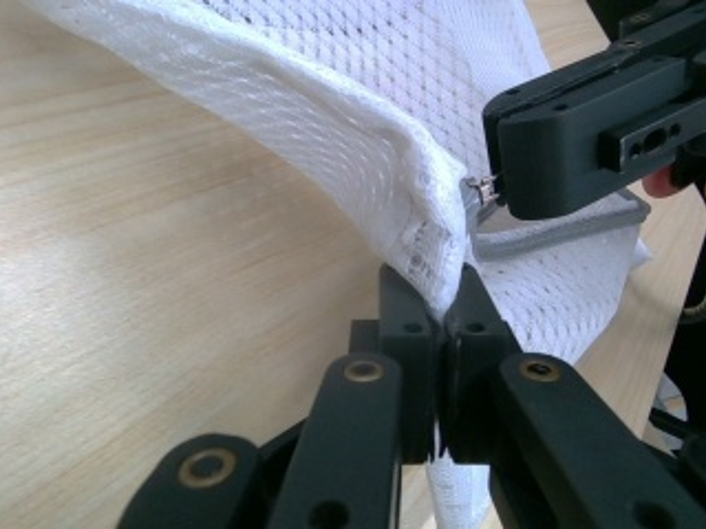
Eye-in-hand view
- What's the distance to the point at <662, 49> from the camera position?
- 11.5 cm
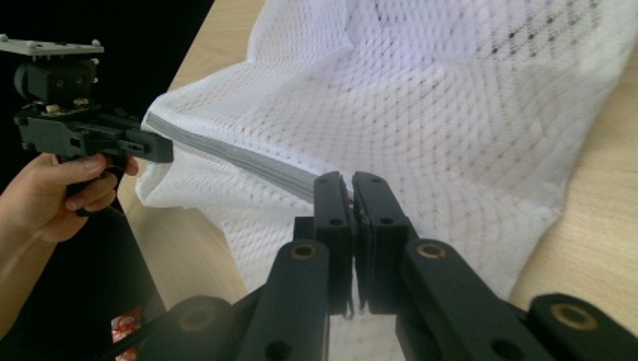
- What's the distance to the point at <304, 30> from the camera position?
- 26.0 cm
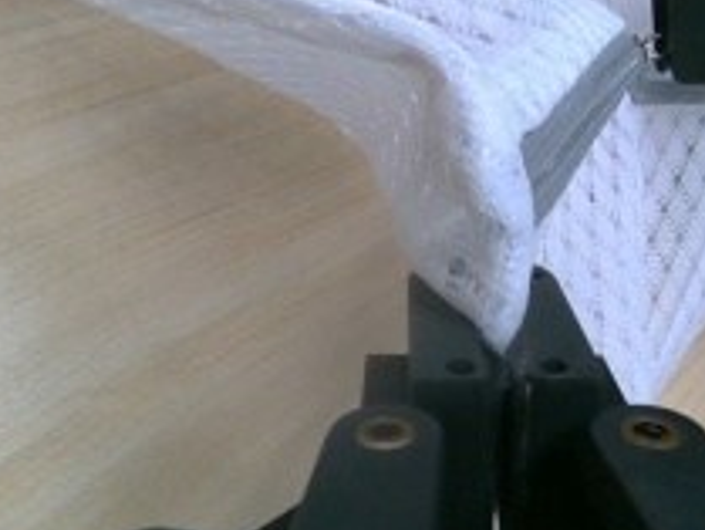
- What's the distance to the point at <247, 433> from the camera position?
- 12.9 cm
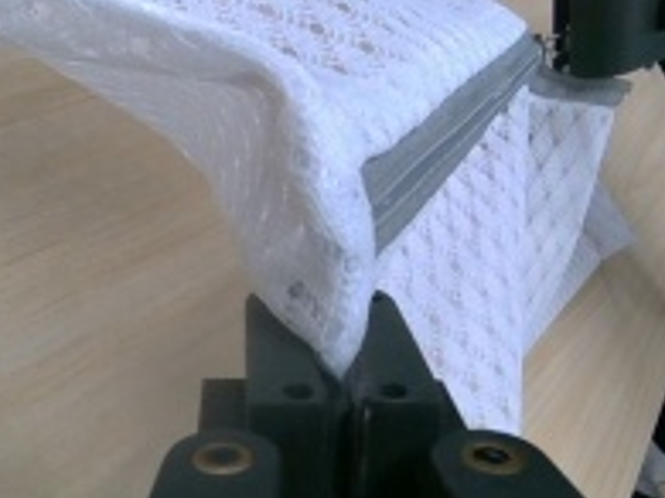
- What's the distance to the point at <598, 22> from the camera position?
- 17.6 cm
